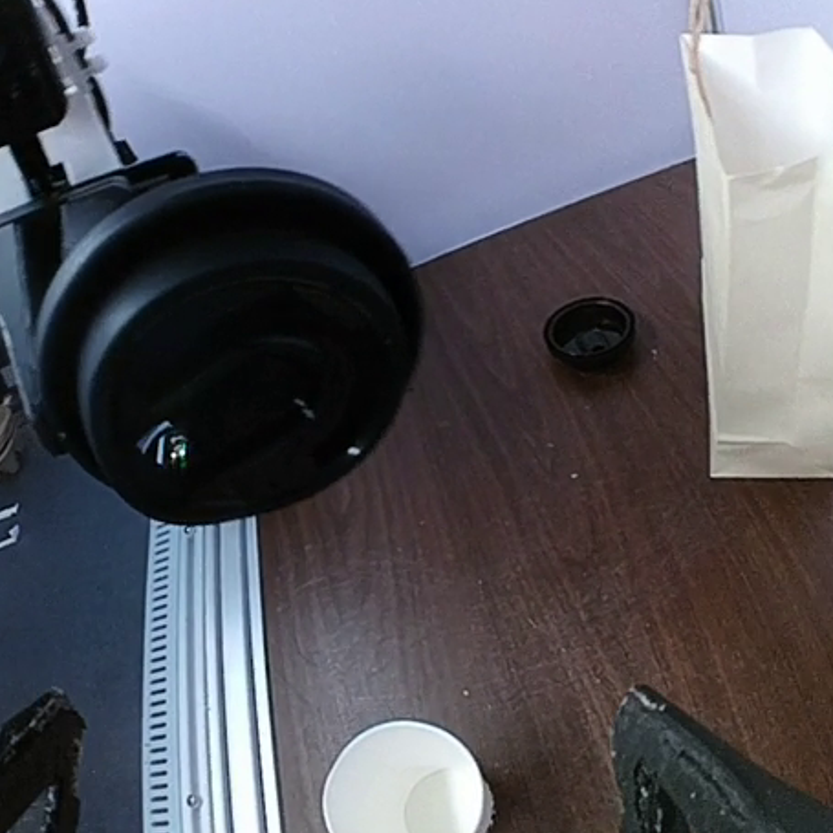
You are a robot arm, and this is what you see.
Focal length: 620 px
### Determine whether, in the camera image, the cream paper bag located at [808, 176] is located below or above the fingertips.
Above.

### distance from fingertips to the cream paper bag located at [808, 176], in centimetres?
31.3 cm.

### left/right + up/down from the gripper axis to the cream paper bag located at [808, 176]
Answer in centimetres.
22.6 cm to the right, then 9.8 cm up.

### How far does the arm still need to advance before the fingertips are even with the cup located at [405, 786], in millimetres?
164 mm.

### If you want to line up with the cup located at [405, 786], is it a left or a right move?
Right.

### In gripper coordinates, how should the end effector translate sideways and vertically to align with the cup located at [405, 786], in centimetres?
4.2 cm to the right, then 28.6 cm down.

